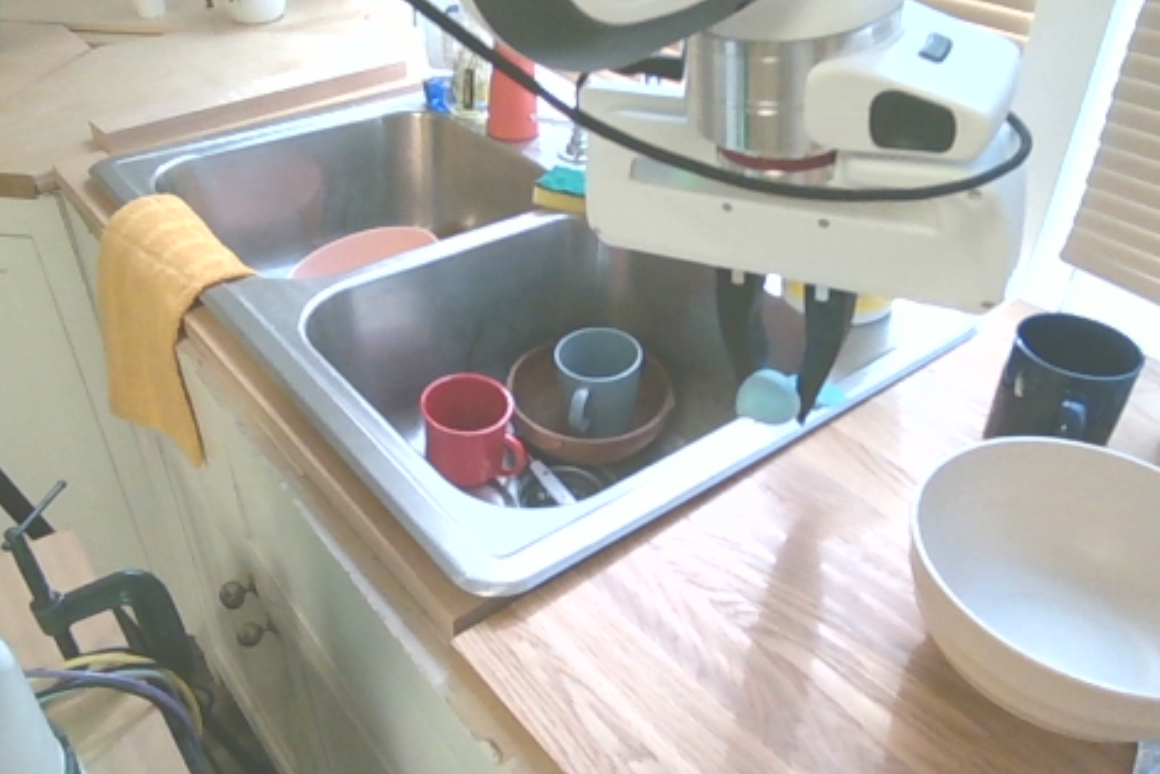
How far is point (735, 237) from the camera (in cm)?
45.6
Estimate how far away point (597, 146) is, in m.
0.465
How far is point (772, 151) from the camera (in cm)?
40.3
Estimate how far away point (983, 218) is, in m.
0.379
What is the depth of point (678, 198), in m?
0.459
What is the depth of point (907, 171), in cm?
38.4
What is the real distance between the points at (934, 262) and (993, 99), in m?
0.077
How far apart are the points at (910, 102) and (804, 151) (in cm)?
5.2
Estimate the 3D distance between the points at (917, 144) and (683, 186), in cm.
11.7
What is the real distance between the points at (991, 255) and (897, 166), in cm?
5.4
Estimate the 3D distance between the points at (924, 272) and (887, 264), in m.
0.016
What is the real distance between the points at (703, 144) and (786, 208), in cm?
4.7
